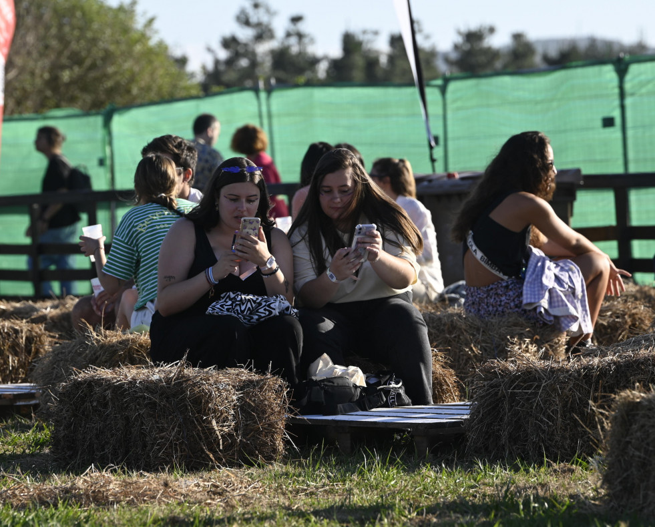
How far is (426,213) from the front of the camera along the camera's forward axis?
13250mm

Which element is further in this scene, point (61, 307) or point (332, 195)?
point (61, 307)

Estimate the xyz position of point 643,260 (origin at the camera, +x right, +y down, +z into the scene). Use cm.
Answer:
(268, -3, 1592)

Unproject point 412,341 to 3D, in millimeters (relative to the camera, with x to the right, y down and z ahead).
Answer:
(416, 382, 9133)

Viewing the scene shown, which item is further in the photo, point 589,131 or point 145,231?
point 589,131

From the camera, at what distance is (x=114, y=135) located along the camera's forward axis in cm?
2359

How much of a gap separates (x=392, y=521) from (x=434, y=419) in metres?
2.12

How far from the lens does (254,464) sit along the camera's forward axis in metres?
7.66

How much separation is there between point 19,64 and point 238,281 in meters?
51.4

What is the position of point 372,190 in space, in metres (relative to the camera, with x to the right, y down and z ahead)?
(0.24, -0.39, 9.89)

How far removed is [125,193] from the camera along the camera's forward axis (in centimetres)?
1937

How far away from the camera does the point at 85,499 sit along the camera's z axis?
6473mm

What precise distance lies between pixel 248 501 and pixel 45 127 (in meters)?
13.2

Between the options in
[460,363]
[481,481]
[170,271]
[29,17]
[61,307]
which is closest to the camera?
[481,481]

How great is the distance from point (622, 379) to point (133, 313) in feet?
13.3

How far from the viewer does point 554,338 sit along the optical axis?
35.9 ft

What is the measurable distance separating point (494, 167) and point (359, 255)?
8.41 feet

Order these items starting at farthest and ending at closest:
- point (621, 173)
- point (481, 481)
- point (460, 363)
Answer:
point (621, 173) → point (460, 363) → point (481, 481)

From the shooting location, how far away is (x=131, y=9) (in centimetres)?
7387

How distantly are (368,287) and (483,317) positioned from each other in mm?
1923

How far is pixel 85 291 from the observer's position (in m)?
21.5

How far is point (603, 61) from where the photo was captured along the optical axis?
63.1 feet

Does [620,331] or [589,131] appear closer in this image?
[620,331]
